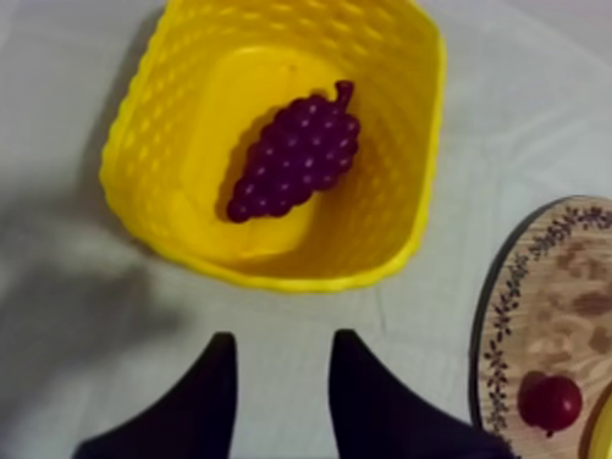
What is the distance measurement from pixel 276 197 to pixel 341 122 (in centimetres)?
7.4

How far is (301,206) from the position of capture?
37.5 centimetres

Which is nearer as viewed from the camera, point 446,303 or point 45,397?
point 45,397

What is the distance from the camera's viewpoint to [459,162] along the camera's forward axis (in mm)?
412

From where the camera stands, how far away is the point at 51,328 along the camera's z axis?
32.2 cm

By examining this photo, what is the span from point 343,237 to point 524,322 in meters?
0.194

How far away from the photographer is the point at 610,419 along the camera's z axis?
0.369 m

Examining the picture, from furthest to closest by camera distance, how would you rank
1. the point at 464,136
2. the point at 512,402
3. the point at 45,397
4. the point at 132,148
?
1. the point at 464,136
2. the point at 512,402
3. the point at 45,397
4. the point at 132,148

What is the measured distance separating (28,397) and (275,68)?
0.339m

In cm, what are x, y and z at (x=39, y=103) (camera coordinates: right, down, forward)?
(-22.7, -11.0, 34.9)

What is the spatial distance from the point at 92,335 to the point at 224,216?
0.455ft

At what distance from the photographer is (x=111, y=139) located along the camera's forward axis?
24.4 cm

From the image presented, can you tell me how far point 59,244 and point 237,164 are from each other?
15.7 centimetres

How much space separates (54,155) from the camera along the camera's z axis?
1.134 ft

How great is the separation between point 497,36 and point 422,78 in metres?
0.215

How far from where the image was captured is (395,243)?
0.282 meters

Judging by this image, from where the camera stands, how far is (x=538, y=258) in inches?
15.89

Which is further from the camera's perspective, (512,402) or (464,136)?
(464,136)

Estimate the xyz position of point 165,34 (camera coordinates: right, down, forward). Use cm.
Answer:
(-8.7, -12.3, 27.0)

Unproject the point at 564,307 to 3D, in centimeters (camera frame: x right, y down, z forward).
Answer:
(25.4, 7.4, 40.8)

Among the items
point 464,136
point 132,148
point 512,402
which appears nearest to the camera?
point 132,148

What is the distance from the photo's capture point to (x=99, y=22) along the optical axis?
369mm

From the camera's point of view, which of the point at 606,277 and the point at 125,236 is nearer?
the point at 125,236
